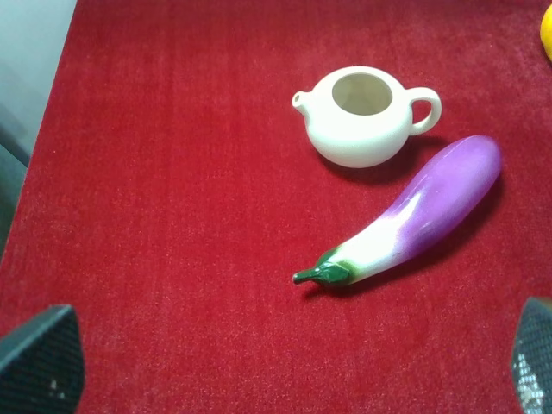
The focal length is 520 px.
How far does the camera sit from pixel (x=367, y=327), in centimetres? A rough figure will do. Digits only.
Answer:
38
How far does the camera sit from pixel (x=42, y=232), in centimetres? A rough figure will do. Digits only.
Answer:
42
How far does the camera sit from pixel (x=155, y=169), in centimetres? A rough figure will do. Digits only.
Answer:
45
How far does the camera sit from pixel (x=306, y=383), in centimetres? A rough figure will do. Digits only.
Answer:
36
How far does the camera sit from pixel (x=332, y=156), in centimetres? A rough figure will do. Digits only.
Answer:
43
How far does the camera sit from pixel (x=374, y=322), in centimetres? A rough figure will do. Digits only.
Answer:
38
